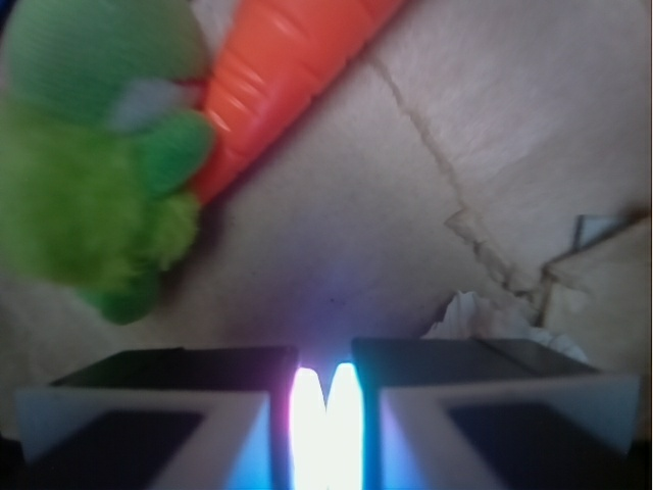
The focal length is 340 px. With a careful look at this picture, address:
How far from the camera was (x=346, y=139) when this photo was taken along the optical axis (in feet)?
0.26

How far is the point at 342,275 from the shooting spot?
0.09 metres

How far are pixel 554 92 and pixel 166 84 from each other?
0.259ft

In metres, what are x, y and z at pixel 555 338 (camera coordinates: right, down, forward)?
(0.060, 0.022, 0.078)

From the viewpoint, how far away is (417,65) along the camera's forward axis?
0.07m

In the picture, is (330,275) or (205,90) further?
(330,275)

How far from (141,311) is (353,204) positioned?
0.06 metres

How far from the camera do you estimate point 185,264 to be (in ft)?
0.29

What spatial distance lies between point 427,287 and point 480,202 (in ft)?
0.08

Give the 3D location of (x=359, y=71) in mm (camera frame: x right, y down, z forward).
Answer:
(11, -40, 74)

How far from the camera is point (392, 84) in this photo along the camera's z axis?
0.07 meters

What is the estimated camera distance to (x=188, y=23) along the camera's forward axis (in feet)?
0.18

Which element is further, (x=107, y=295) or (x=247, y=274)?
(x=247, y=274)

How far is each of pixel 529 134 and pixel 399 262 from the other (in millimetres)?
41

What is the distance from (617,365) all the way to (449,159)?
6.8 cm

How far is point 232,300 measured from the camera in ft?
0.29

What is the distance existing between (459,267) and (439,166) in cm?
2.5

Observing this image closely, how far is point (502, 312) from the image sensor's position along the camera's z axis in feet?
0.27

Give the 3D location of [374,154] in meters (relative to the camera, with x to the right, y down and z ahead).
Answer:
(0.015, -0.022, 0.078)

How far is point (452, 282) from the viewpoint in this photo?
0.08m
